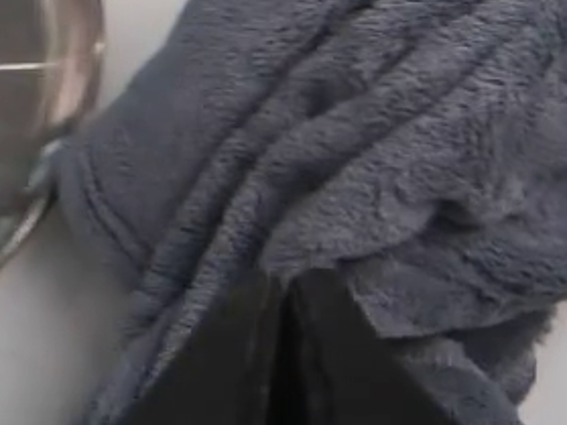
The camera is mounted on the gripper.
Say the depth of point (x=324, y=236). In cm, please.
roughly 23.2 cm
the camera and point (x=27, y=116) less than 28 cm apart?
no
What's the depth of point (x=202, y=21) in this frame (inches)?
roughly 10.8 in
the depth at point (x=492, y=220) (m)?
roughly 0.246 m
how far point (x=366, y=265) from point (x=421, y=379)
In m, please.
roughly 0.039 m
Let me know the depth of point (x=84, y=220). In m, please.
roughly 0.314 m
